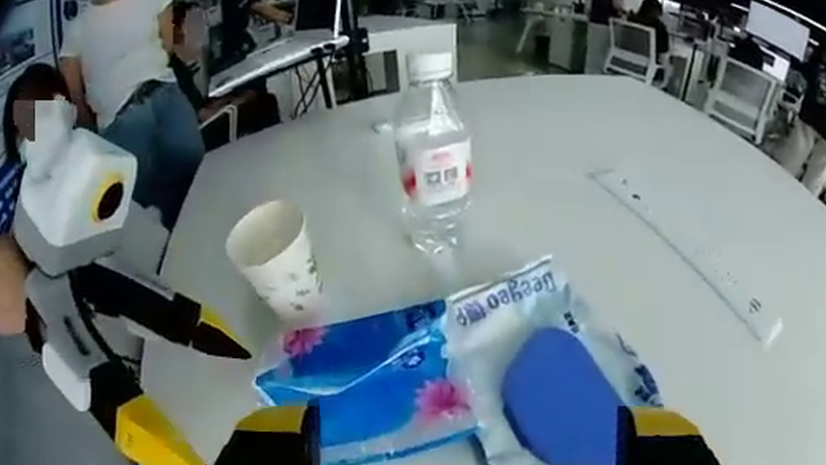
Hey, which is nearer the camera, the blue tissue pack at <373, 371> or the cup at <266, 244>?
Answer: blue tissue pack
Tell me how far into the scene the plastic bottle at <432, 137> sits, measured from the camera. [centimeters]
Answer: 22.1
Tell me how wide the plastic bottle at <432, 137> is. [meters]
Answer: 0.052
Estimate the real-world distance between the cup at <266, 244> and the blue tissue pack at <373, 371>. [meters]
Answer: 0.148
